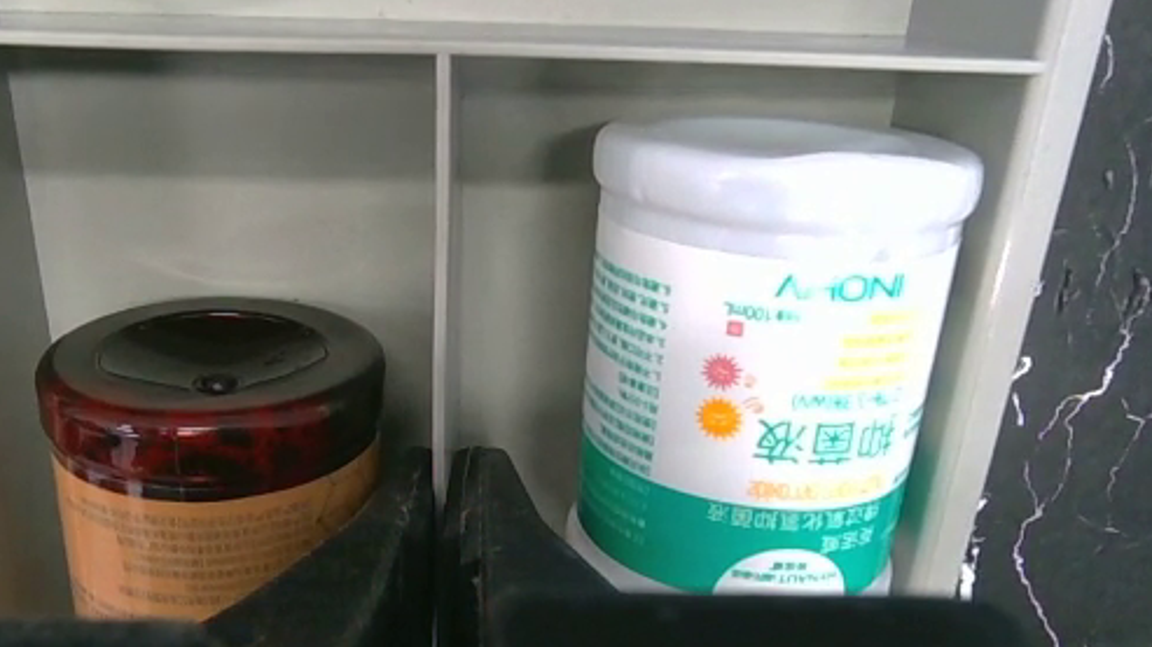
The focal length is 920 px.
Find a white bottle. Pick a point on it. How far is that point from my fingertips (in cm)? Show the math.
Where the fingertips would meet: at (449, 465), depth ~ 14.9 cm
White bottle: at (774, 269), depth ~ 10.2 cm
Ahead = object depth - fingertip depth = 10.2 - 14.9 = -4.7 cm
Right of the fingertips ~ 3.9 cm
Down from the fingertips ~ -2.7 cm
Straight-line distance = sqrt(ahead**2 + right**2 + down**2) = sqrt((-4.7)**2 + 3.9**2 + (-2.7)**2) = 6.7 cm
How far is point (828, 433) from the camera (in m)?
0.110
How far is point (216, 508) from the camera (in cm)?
11.3
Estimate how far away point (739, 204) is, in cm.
10.0
